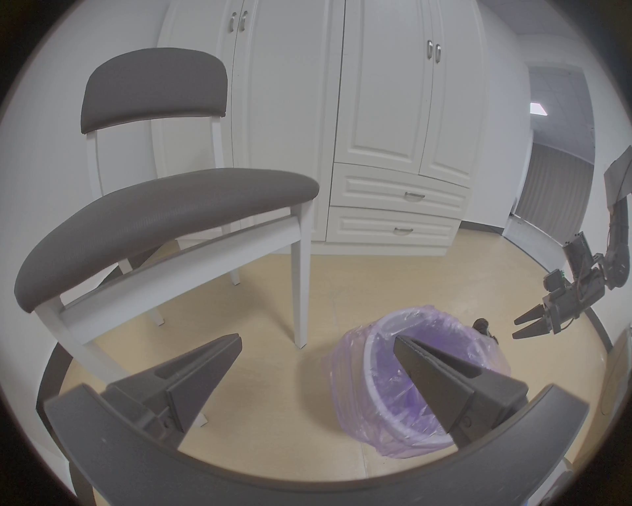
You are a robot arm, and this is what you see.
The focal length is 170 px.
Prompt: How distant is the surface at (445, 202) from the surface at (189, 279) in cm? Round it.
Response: ~104 centimetres

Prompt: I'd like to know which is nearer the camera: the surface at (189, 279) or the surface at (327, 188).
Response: the surface at (189, 279)

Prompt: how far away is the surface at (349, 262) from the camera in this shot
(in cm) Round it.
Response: ~84 centimetres

